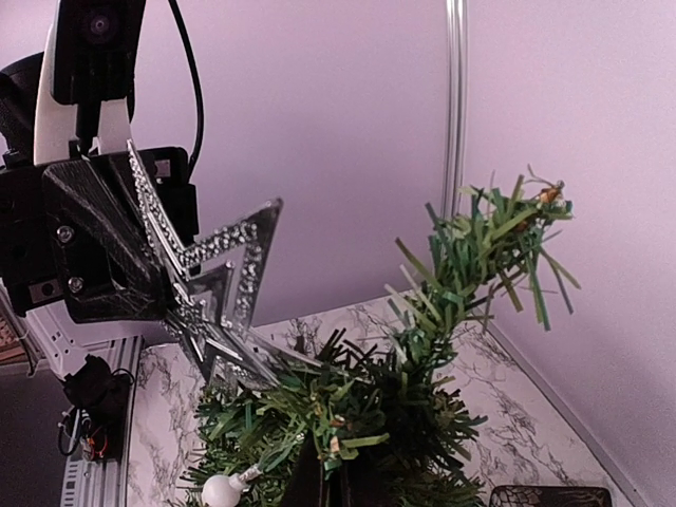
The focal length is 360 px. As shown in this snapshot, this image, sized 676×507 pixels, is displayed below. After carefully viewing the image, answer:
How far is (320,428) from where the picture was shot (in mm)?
77

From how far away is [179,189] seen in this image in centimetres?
16.7

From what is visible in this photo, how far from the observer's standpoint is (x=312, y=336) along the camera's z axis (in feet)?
2.34

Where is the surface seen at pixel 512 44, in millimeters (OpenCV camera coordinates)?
(315, -353, 502)

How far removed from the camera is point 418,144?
716 millimetres

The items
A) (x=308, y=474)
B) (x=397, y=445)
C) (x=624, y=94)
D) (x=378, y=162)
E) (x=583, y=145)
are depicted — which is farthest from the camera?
(x=378, y=162)

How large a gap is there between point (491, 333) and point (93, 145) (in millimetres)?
730

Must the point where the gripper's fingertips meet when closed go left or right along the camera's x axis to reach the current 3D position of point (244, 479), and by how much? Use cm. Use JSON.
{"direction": "left", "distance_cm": 3.3}

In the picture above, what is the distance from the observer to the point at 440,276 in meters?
0.09

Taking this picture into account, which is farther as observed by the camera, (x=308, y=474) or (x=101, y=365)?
(x=101, y=365)

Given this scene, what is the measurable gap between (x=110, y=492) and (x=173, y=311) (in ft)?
1.85

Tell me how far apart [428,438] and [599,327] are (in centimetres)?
51.7

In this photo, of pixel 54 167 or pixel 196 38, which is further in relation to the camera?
pixel 196 38

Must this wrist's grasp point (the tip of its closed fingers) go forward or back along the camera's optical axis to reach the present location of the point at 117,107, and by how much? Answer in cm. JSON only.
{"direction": "forward", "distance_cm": 3.4}

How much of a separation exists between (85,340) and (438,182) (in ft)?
2.95

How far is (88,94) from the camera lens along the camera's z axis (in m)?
0.11

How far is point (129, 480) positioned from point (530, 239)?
24.49 inches

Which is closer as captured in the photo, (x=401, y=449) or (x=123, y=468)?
(x=401, y=449)

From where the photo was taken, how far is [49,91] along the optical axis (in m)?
0.11

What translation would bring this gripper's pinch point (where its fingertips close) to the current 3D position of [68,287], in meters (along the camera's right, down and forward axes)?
(-0.105, -0.037, 0.025)

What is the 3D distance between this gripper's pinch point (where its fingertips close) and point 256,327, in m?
0.68

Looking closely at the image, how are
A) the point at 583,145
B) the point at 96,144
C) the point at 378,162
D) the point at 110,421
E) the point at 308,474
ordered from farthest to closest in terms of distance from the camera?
the point at 378,162
the point at 110,421
the point at 583,145
the point at 96,144
the point at 308,474

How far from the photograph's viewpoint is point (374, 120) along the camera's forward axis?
666 mm

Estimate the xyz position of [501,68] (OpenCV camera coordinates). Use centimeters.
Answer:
(30.9, -32.7, 54.7)

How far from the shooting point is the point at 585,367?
0.47m

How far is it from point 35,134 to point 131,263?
0.292 feet

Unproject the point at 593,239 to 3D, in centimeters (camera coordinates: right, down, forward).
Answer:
(38.8, -1.7, 43.8)
